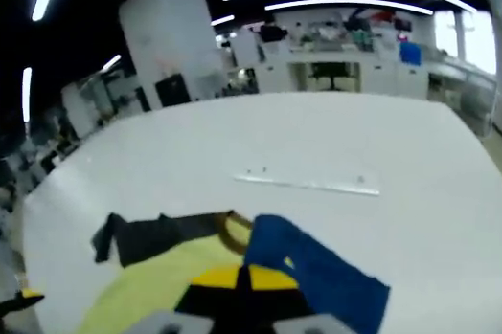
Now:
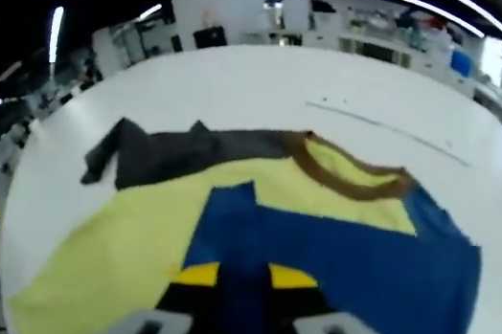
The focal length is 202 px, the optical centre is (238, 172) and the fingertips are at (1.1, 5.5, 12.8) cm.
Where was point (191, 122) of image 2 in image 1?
[156, 213]
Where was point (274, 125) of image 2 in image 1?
[210, 208]
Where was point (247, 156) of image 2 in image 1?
[194, 236]
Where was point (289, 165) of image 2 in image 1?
[217, 239]
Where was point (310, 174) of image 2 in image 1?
[228, 245]
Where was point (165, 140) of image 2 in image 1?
[142, 227]
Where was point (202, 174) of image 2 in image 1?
[170, 251]
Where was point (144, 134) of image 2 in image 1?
[127, 224]
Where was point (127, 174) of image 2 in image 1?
[126, 255]
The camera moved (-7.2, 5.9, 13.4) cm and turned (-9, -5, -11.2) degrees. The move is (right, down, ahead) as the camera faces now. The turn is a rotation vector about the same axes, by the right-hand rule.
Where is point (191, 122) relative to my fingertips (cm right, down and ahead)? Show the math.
Same point in image 1: (156, 213)
Lens distortion: too large to triangulate
Depth by eye ≈ 30.4 cm
Right of the camera ≈ -7.5 cm
Down from the camera ≈ -8.0 cm
Offset = (right, down, depth) − fingertips = (-7.5, -8.0, 30.4) − (1.1, 5.5, 12.8) = (-8.6, -13.5, 17.6) cm
Between the fingers? no
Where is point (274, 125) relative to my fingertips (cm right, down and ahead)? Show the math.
Same point in image 1: (210, 208)
Lens distortion: small
Corrected for the turn = (210, 208) rotated by (9, 5, 11.2) degrees = (225, 172)
Disparity in x = 225 − 274 = -49 px
Pixels from centre = 225 − 238 = -13 px
Depth = (focal length × move right − pixels from centre × move ahead) / disparity = (202 × (-7.2) − (-13) × 13.4) / (-49) = (-1454.4 − (-174.2)) / (-49) = -1280.2 / (-49) = 26.1 cm
Right of the camera ≈ 4.8 cm
Down from the camera ≈ -6.3 cm
Offset = (right, down, depth) − fingertips = (4.8, -6.3, 26.1) − (1.1, 5.5, 12.8) = (3.7, -11.8, 13.3) cm
Between the fingers? no
